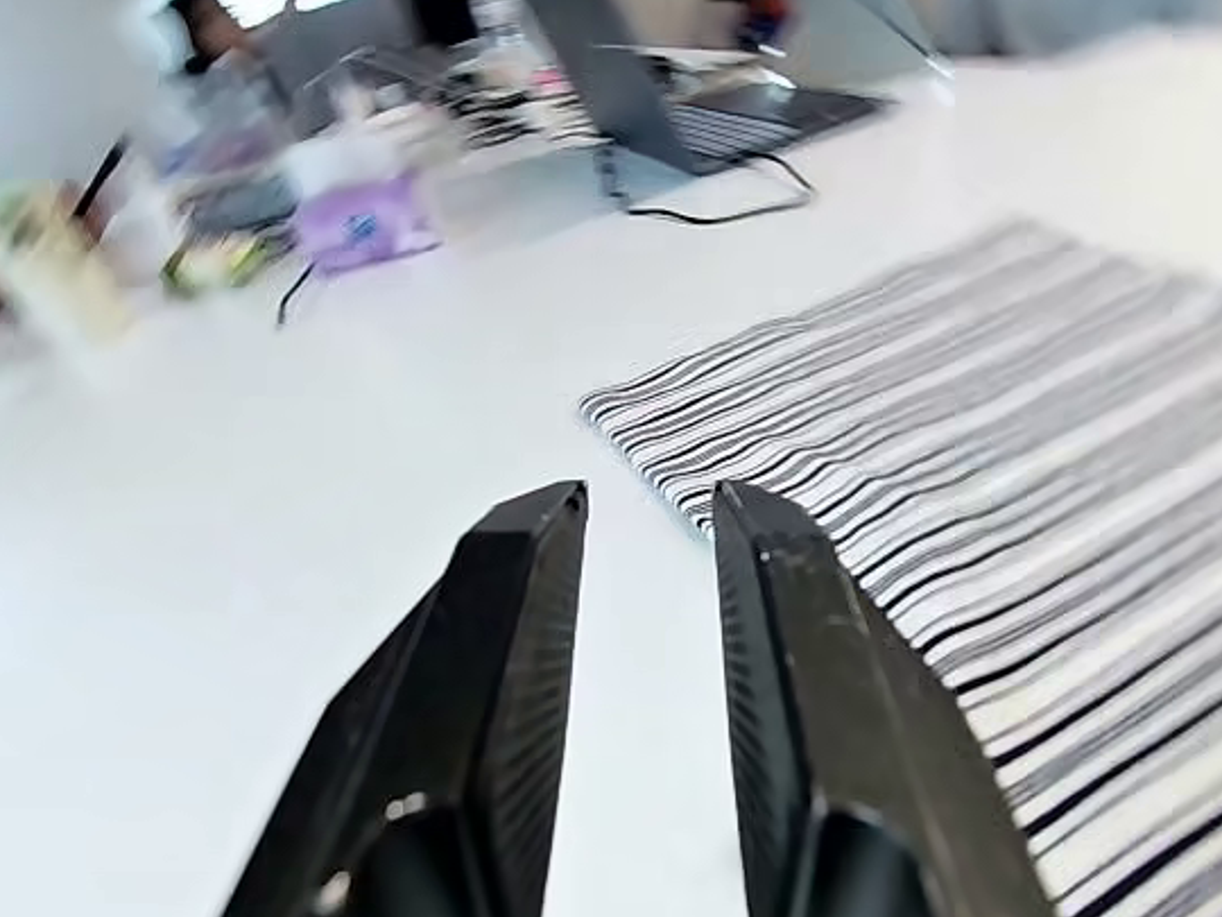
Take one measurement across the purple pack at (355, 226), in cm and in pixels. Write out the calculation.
Actual size ≈ 11.5 cm
Opposite edges: (297, 241), (420, 210)
Size in the image = √((420 − 297)² + (241 − 210)²) = 127 px
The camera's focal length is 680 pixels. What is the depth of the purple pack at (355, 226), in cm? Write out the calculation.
Distance = focal length × actual size / size in the image = 680 × 11.5 / 127 = 61.6 cm
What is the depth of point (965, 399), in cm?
32.5
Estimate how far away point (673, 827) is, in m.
0.196
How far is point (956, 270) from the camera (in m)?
0.430
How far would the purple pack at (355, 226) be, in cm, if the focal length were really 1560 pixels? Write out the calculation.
Distance = focal length × actual size / size in the image = 1560 × 11.5 / 127 = 141.3 cm
